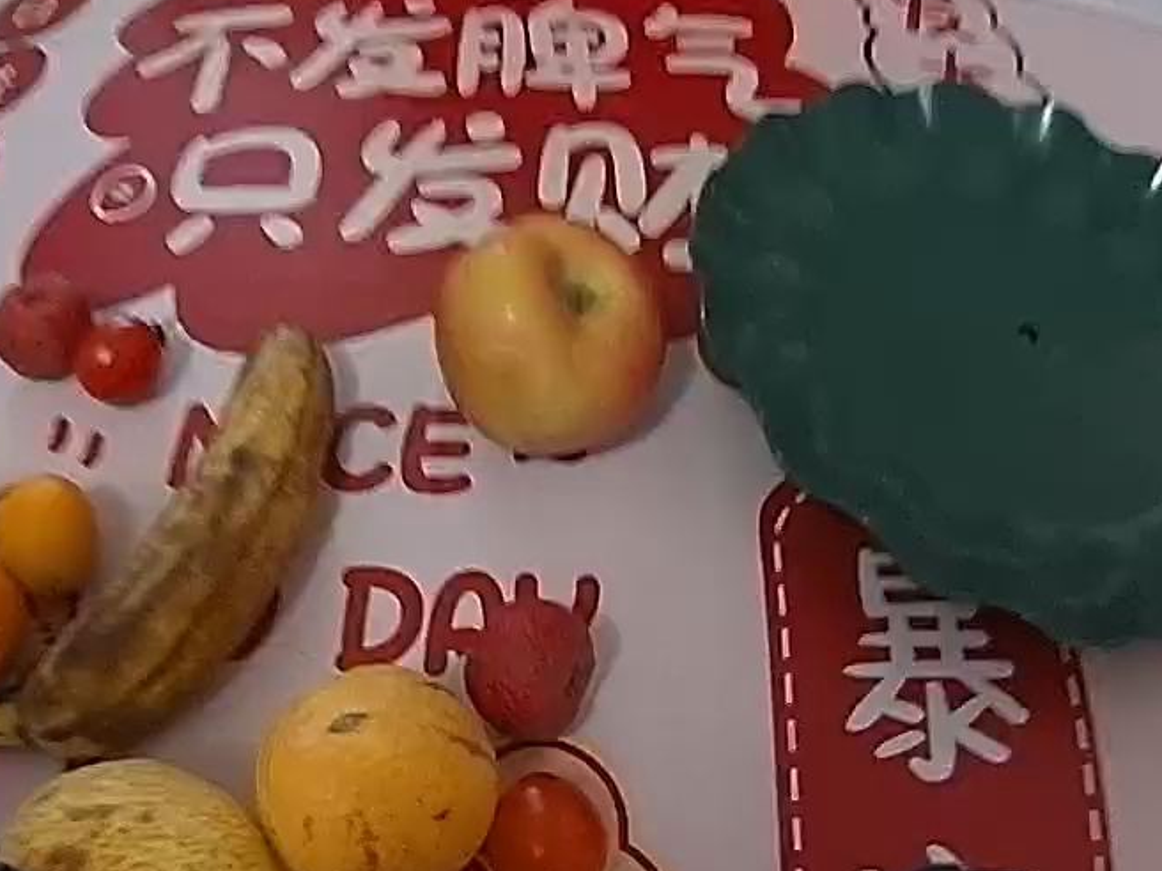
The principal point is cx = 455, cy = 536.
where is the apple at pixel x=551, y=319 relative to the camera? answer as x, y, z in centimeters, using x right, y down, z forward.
(2.3, -6.4, 27.5)
